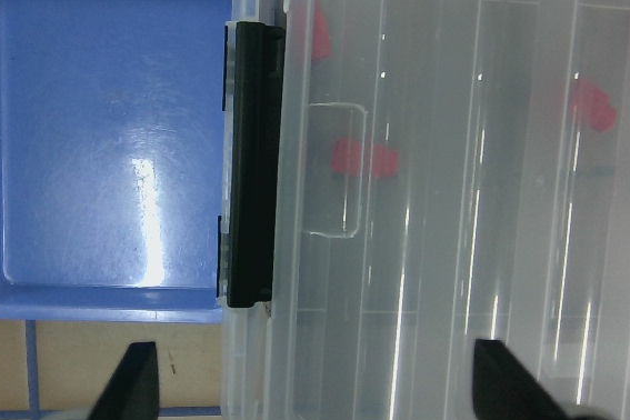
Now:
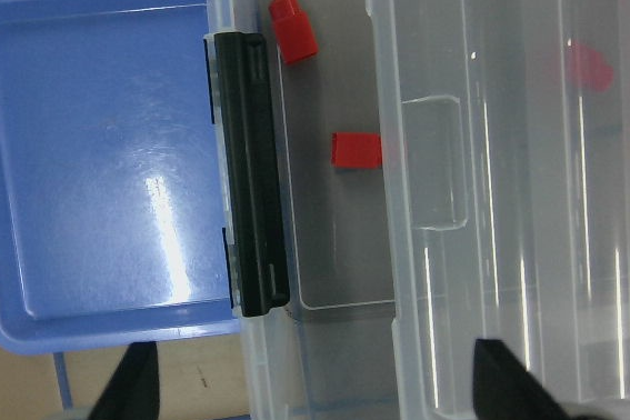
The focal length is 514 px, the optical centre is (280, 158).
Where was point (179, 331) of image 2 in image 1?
[156, 314]
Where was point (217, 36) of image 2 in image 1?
[239, 24]
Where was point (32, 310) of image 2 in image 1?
[10, 275]
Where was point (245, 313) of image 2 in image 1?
[229, 304]
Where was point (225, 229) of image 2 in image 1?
[220, 217]
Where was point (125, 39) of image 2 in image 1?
[140, 16]
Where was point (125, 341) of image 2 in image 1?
[99, 318]
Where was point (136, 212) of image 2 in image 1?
[128, 190]
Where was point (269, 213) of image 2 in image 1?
[267, 208]
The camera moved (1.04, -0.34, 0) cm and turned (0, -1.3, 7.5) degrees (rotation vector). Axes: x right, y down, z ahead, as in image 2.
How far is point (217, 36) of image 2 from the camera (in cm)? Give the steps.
Same point in image 1: (239, 24)
Lens distortion: small
Corrected for the turn = (239, 24) rotated by (0, 1.3, -7.5) degrees = (234, 30)
Disparity in x = 234 − 217 = 17 px
Pixels from centre = 234 − 280 = -46 px
Depth = (focal length × move right − pixels from centre × move ahead) ÷ disparity = (514 × 1.04 − (-46) × 0) ÷ 17 = (534.56 − 0) ÷ 17 = 534.56 ÷ 17 = 31.4 cm
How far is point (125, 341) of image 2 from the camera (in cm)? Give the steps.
Same point in image 1: (99, 318)
Lens distortion: small
Corrected for the turn = (99, 318) rotated by (0, 1.3, -7.5) degrees = (134, 338)
Disparity in x = 134 − 125 = 9 px, too small to triangulate
Estimated depth ≈ 47.3 cm
